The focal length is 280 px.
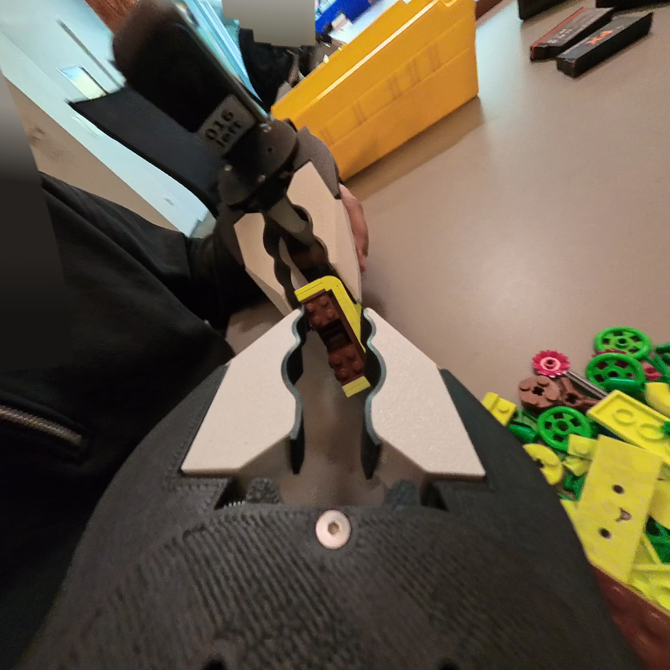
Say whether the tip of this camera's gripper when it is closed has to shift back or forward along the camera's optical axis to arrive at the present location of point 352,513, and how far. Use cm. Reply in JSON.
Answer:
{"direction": "back", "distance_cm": 10.0}

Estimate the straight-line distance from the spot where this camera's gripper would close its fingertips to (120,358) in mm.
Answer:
180

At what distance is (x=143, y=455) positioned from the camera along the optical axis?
66 mm

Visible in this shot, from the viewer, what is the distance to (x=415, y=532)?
0.163 feet

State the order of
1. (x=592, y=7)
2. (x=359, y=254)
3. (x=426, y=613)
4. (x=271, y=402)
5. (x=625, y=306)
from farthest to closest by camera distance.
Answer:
(x=592, y=7)
(x=359, y=254)
(x=625, y=306)
(x=271, y=402)
(x=426, y=613)

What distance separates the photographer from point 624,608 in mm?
85

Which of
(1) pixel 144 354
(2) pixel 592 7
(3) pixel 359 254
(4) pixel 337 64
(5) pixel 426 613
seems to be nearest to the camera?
(5) pixel 426 613

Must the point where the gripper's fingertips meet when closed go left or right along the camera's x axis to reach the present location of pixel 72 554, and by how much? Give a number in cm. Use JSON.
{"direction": "left", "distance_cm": 15.2}

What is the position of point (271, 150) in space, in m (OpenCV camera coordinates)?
(-0.045, -0.130, 0.198)

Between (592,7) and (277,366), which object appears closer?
(277,366)

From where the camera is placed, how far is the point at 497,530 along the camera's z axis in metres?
0.05

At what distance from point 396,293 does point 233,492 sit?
0.20m

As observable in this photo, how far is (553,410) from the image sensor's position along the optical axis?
12.9 centimetres

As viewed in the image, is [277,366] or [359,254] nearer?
[277,366]

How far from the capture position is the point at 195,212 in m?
3.99

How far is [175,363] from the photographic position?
0.25 metres

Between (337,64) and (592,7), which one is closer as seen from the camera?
(592,7)

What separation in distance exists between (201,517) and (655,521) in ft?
0.48

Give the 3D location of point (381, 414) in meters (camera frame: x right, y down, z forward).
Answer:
(0.013, 0.022, 0.077)

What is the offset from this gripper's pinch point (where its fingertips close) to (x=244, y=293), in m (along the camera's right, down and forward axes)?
(-0.115, -0.038, 0.203)

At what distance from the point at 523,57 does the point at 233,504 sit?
521mm

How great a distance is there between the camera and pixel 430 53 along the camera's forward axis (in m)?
0.30

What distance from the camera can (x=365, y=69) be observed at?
0.31 metres

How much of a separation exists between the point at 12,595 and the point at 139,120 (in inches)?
50.06

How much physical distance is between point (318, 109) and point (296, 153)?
0.670 ft

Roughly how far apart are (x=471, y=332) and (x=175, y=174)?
1120mm

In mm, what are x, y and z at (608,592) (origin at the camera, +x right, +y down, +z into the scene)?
(85, 80, 88)
